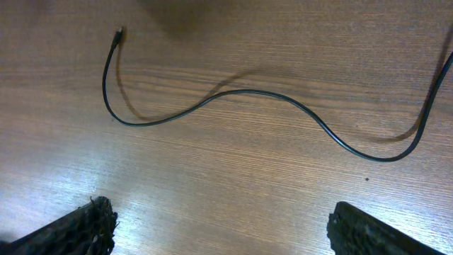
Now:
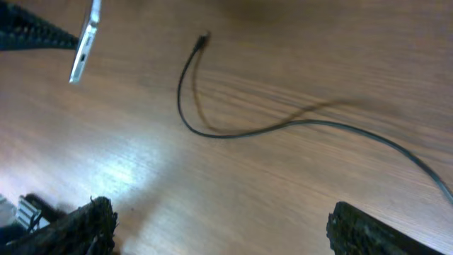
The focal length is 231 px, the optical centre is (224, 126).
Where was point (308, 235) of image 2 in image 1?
[242, 195]
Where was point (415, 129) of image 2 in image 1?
[305, 85]
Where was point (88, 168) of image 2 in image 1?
[24, 187]
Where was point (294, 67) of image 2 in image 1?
[204, 48]
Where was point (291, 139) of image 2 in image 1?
[213, 113]
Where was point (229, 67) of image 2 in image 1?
[148, 57]
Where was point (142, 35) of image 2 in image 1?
[58, 39]
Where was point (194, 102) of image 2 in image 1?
[121, 96]
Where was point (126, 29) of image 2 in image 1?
[39, 34]
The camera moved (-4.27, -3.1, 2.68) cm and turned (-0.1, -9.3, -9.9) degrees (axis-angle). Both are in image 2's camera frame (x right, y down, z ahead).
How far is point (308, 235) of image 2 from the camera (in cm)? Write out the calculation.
Same point in image 1: (242, 195)
Lens distortion: small
Corrected for the turn = (242, 195) rotated by (0.1, 9.3, 9.9) degrees = (268, 201)
Parallax in x = 268 - 308 = -40 px
Pixels from centre = 268 - 224 = 44 px
Depth = (focal length * move right - pixels from centre * move ahead) / parallax = (231 * (-4.27) - 44 * 2.68) / (-40) = (-986.37 - 117.92) / (-40) = -1104.29 / (-40) = 27.6 cm
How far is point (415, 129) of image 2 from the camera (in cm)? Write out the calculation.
Same point in image 1: (305, 85)
Lens distortion: small
Corrected for the turn = (305, 85) rotated by (0.1, 9.3, 9.9) degrees = (356, 100)
Parallax in x = 356 - 415 = -59 px
Pixels from centre = 356 - 224 = 132 px
Depth = (focal length * move right - pixels from centre * move ahead) / parallax = (231 * (-4.27) - 132 * 2.68) / (-59) = (-986.37 - 353.76) / (-59) = -1340.13 / (-59) = 22.7 cm
